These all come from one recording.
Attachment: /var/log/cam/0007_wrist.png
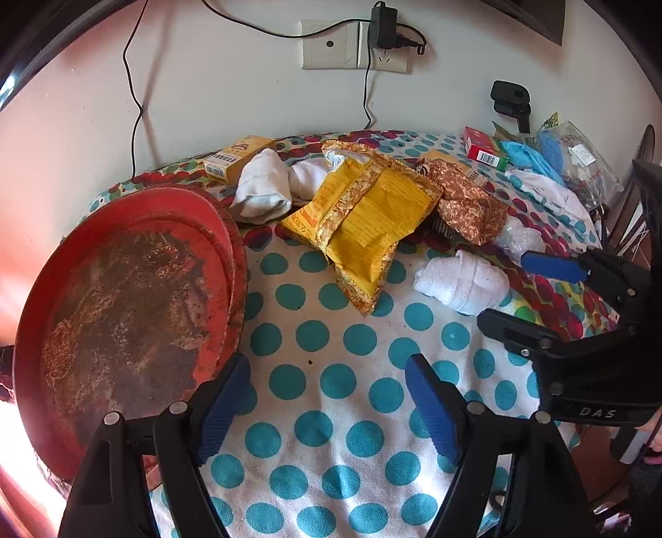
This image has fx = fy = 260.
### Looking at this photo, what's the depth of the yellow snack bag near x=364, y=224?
6.7 inches

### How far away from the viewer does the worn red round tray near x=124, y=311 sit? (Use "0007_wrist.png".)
7.3 inches

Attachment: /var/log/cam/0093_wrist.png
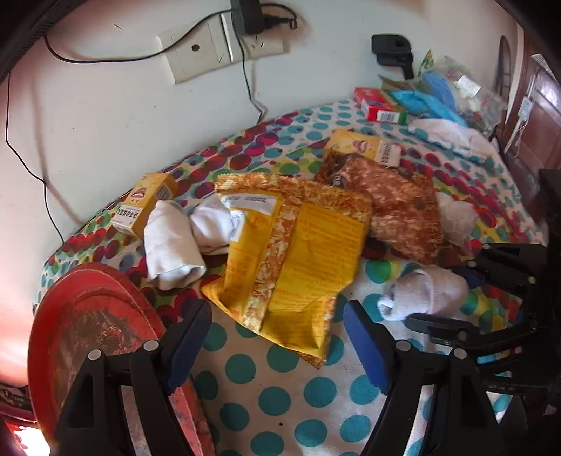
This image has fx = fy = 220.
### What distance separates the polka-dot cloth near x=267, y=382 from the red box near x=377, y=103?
16.1 inches

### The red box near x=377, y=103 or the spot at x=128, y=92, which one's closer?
the spot at x=128, y=92

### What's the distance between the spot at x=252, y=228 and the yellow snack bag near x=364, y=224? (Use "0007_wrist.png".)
4.8 inches

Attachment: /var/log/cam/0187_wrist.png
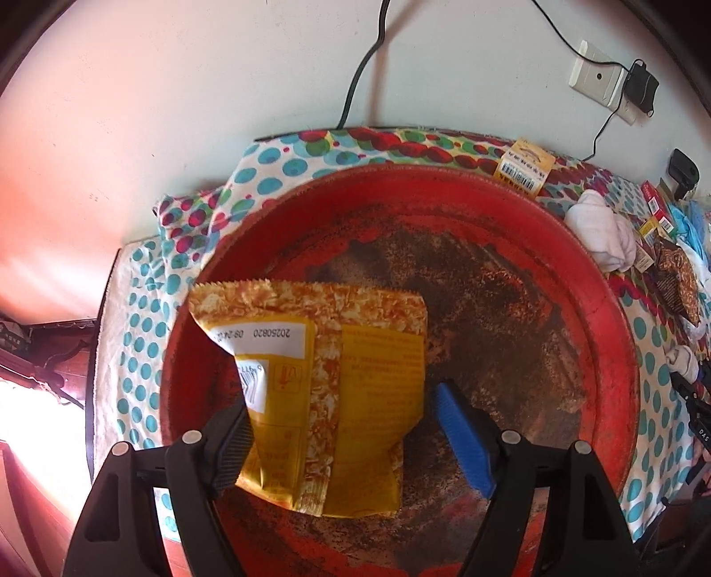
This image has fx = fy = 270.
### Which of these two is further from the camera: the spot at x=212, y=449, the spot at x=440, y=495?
the spot at x=440, y=495

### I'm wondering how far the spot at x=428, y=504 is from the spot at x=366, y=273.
6.3 inches

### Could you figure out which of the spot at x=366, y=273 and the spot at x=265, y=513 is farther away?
the spot at x=366, y=273

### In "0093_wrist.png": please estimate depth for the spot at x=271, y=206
4.8 inches

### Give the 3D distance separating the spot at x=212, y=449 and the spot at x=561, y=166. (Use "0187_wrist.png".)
18.0 inches

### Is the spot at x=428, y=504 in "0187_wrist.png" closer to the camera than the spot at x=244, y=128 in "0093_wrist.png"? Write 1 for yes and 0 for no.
1

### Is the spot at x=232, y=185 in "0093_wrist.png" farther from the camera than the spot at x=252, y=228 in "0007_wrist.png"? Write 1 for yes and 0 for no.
0

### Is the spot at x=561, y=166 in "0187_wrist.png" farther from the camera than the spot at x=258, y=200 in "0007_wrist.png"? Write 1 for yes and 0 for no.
1

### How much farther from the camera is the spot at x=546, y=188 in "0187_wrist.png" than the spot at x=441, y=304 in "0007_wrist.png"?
1.7 inches

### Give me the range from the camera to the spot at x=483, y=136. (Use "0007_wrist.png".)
13.9 inches

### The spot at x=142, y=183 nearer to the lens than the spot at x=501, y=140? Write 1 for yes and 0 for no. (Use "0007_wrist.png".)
1

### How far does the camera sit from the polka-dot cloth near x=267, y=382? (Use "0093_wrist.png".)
5.3 inches

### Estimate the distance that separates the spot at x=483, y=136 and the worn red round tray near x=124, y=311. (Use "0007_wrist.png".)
23.8 inches

